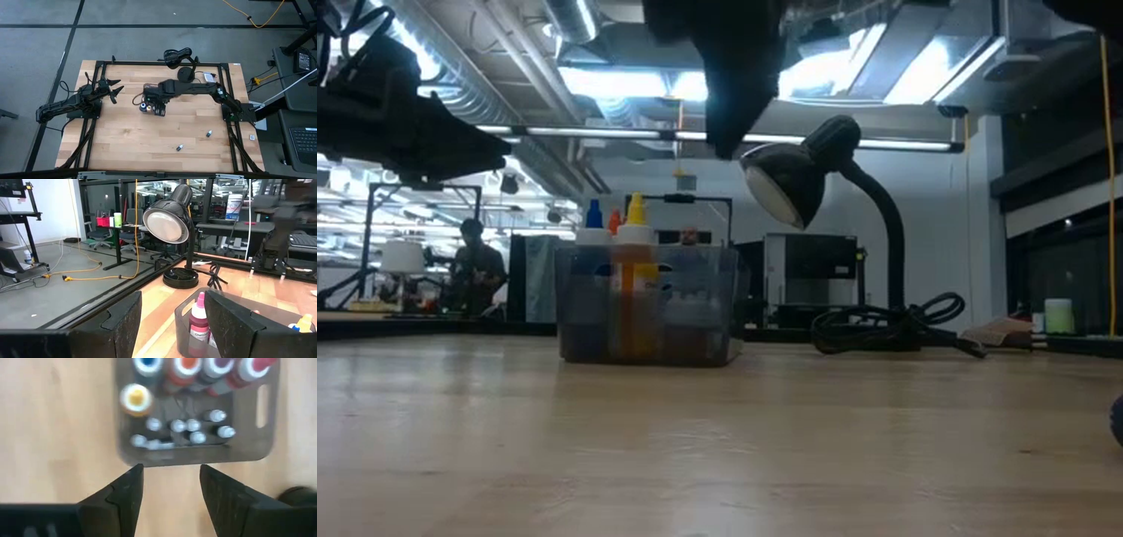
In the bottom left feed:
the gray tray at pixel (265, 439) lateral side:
right
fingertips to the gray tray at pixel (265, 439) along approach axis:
0.186 metres
